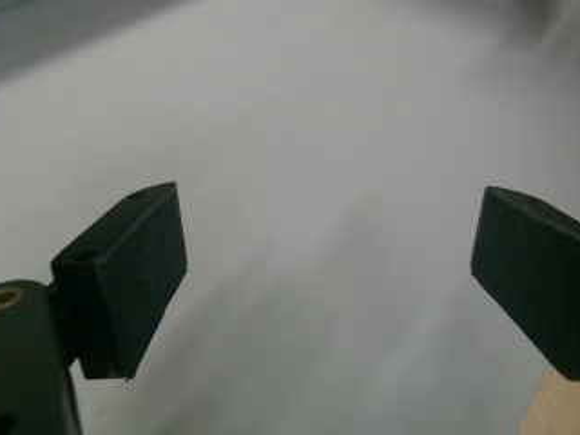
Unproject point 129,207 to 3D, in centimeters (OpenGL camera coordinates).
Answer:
(-3.5, 0.2, -8.6)

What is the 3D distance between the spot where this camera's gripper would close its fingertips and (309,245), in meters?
0.038

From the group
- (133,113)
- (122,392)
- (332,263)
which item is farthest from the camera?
(133,113)

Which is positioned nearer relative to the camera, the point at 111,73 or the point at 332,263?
the point at 332,263

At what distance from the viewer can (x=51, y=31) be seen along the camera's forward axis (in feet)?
0.618

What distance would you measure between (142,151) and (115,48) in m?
0.066

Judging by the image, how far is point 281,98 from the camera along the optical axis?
0.186 meters

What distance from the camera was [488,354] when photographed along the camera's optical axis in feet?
0.442

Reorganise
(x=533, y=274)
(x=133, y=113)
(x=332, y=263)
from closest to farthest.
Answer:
(x=533, y=274)
(x=332, y=263)
(x=133, y=113)

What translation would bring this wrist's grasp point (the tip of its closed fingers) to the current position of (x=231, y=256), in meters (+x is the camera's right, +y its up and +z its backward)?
(-0.034, -0.012, -0.030)

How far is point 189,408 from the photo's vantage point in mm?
115

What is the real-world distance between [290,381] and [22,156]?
0.422 ft

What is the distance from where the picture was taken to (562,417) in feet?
0.416

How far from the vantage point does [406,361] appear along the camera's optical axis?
0.130m

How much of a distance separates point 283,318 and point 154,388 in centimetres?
4.4

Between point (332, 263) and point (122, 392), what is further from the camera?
point (332, 263)

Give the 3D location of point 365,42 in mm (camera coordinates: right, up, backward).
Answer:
(42, 98, -218)

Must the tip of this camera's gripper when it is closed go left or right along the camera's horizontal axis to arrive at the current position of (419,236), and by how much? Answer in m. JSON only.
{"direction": "right", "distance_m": 0.038}

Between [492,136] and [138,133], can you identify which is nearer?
[138,133]

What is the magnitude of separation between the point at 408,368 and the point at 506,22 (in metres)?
0.239

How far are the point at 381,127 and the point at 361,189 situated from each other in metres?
0.039

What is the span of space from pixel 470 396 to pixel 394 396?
2.6 cm

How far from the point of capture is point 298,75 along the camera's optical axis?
0.643ft

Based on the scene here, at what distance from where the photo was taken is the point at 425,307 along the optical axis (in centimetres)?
14.1

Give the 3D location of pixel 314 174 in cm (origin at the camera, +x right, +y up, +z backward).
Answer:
(1.0, 1.8, -16.5)

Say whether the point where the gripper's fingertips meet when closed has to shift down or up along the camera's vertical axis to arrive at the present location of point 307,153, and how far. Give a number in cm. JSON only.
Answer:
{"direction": "up", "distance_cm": 3.0}

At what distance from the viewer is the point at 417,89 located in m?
0.203
